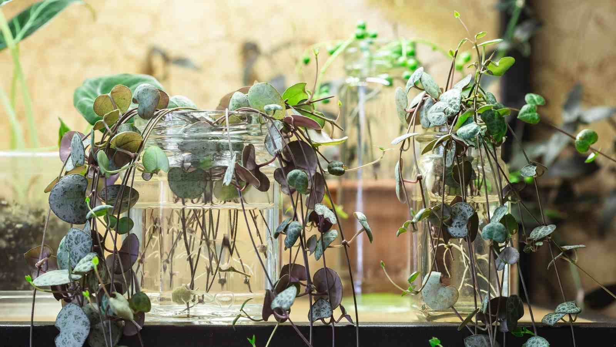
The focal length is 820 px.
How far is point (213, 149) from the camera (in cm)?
40.4
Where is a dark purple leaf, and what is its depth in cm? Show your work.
Pixel: (331, 285)
Edge pixels: (319, 268), (339, 304)
Size in the image = √((339 - 319)² + (304 - 268)²) = 41 px
True size ≈ 1.9 cm
Distance from the camera = focal length · true size / size in the image = 820 · 1.9 / 41 = 38.0 cm
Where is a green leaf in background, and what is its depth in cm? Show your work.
Pixel: (105, 88)
Edge pixels: (72, 104), (148, 74)
Size in the image = √((148 - 72)² + (104 - 74)²) = 82 px
True size ≈ 4.8 cm
Distance from the camera = focal length · true size / size in the image = 820 · 4.8 / 82 = 48.0 cm
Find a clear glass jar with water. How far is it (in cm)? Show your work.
Pixel: (206, 220)
Edge pixels: (202, 319), (209, 111)
Size in the image = √((209 - 202)² + (319 - 111)²) = 208 px
True size ≈ 10.4 cm
Distance from the camera = focal length · true size / size in the image = 820 · 10.4 / 208 = 41.0 cm
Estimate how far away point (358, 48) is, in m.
0.576
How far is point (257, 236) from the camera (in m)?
0.419
